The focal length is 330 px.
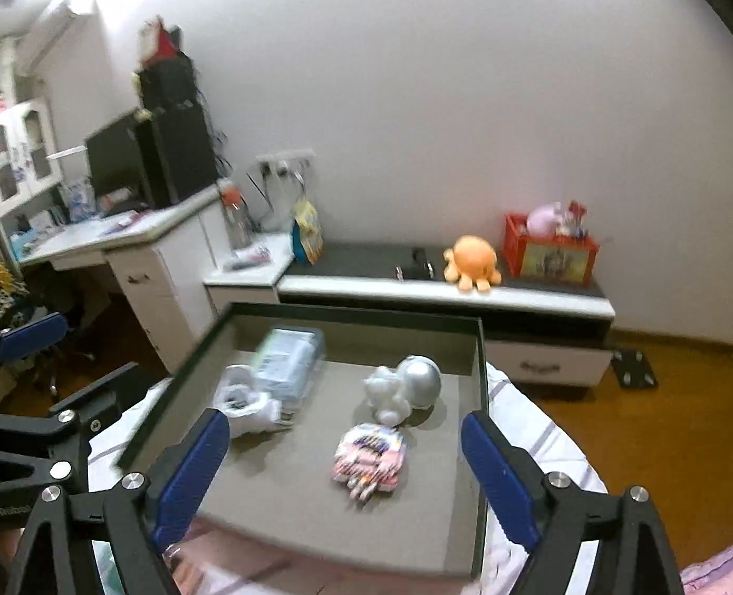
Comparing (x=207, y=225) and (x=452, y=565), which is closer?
(x=452, y=565)

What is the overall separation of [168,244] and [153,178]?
0.284m

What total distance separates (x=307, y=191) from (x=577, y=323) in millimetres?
1113

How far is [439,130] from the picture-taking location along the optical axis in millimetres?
1020

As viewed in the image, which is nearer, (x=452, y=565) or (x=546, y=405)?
(x=452, y=565)

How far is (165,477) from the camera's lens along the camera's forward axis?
0.205 ft

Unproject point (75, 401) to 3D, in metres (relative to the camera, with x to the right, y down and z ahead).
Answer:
(-0.105, 0.035, 0.078)

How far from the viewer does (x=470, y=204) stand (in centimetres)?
114.9

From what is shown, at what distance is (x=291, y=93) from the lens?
1.018m

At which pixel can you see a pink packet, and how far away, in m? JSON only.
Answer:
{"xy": [371, 462], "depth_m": 0.218}

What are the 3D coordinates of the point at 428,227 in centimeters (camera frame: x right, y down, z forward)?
(24.2, -27.4, 123.5)

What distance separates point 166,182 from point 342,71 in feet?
2.398

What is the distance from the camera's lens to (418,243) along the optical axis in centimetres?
127.9

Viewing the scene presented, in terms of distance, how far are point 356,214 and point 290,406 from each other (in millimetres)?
1066

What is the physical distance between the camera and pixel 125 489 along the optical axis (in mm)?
54

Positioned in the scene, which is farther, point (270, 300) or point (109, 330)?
point (109, 330)

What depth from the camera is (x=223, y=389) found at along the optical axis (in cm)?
25.2

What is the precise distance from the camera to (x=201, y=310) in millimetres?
1099
